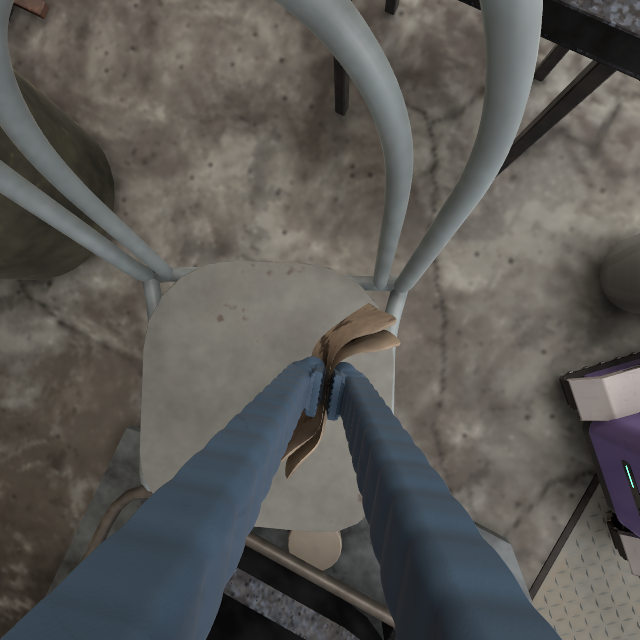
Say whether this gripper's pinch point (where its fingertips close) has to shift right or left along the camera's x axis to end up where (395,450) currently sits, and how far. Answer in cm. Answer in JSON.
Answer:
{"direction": "right", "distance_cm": 2.7}

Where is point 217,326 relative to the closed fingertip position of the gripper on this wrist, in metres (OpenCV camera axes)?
(-0.159, -0.051, 0.187)

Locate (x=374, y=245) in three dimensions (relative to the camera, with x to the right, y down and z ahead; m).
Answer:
(0.153, -0.209, 0.907)

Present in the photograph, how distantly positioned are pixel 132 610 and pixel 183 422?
48.5 cm

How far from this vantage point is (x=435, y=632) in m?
0.067

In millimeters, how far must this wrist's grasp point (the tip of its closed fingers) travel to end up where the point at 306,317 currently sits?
191

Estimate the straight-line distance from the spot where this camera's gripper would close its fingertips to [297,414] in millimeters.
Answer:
84

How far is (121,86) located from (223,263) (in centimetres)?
87.8

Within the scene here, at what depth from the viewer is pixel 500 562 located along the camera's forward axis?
7.9cm

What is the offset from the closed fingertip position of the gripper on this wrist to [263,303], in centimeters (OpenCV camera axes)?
(-8.9, -8.6, 18.1)

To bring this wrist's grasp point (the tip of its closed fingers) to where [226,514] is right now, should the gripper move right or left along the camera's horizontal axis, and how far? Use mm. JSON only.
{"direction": "left", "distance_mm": 29}

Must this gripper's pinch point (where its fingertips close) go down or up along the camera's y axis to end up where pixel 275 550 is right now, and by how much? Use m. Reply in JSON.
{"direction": "down", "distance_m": 0.483}

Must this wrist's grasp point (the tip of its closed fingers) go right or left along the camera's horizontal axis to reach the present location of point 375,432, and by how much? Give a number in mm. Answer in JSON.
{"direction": "right", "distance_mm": 22}

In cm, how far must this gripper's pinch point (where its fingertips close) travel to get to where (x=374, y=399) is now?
8.9

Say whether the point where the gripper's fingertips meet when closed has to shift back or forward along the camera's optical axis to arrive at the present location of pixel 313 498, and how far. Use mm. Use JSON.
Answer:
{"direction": "forward", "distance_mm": 183}

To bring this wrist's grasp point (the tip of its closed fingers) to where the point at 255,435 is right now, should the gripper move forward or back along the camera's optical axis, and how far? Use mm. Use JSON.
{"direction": "back", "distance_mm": 168}

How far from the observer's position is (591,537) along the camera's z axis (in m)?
0.881

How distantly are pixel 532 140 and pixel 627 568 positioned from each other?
44.77 inches

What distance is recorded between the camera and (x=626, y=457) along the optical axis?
698 millimetres

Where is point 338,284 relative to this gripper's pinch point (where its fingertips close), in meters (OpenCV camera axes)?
(0.022, -0.113, 0.173)
